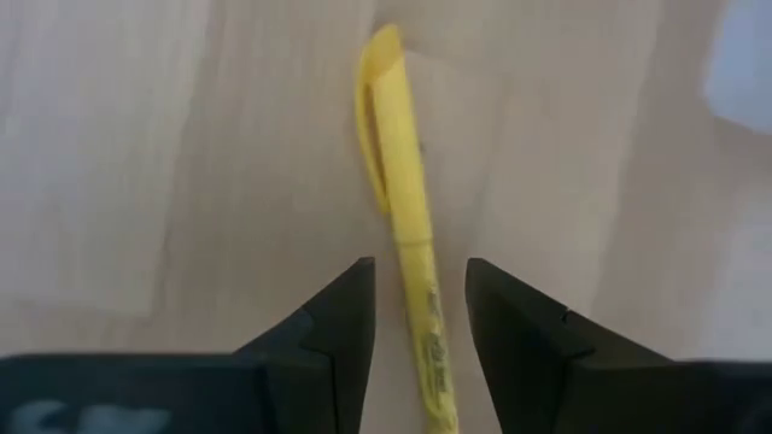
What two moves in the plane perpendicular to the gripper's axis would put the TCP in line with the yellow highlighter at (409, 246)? Left 3 mm, up 6 mm
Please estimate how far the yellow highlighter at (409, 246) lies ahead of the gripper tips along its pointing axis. About 11 mm
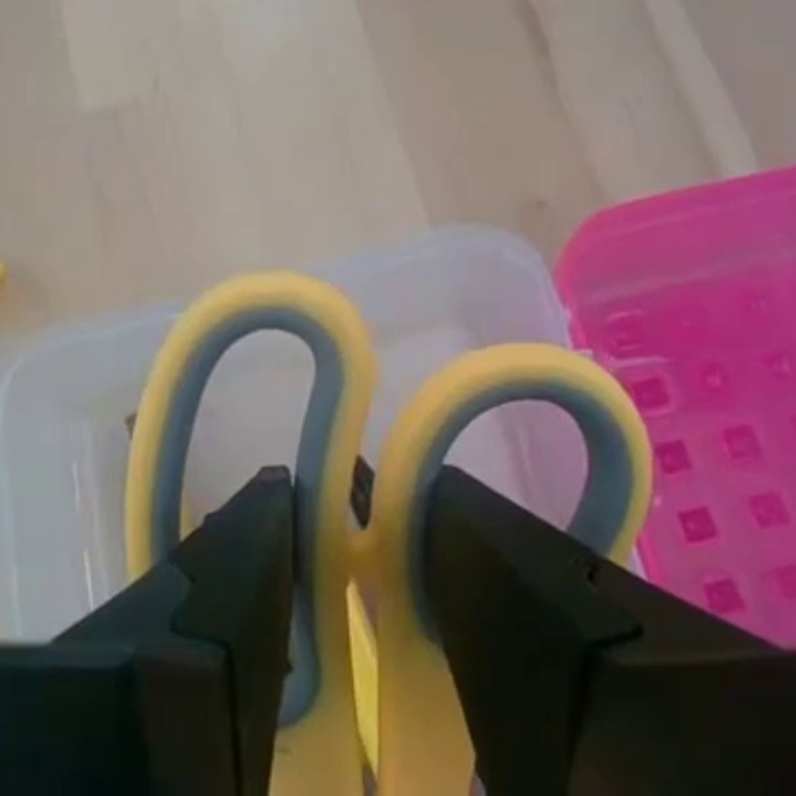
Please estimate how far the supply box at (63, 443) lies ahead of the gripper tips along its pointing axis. About 80 mm
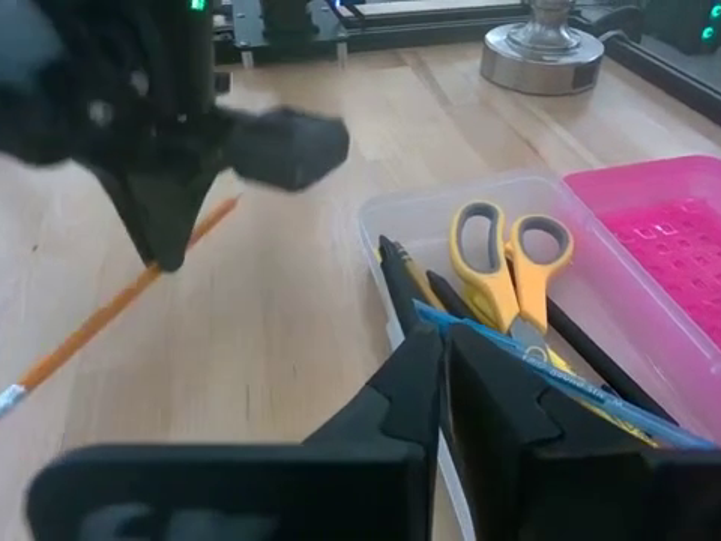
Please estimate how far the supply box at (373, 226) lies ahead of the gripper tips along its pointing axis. About 197 mm
